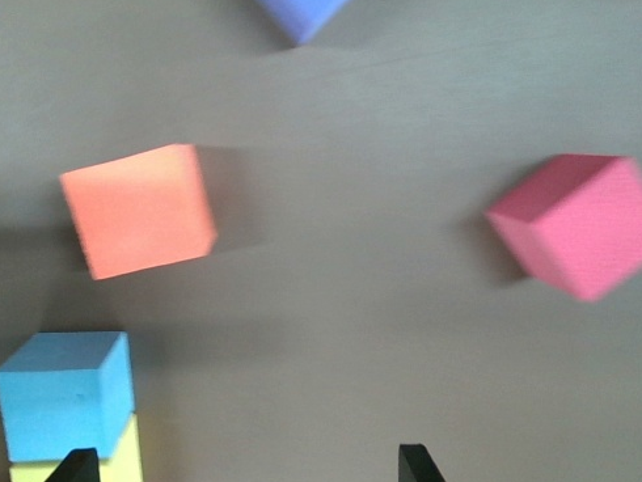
Numbering the items starting from the image's left edge, which gets number 1, the cube at (585,223) or the light blue block at (66,398)?
=> the light blue block
If the cube at (585,223) were nudged slightly to the right in the image, would the gap between it and the light blue block at (66,398) in the photo shrink?
=> no
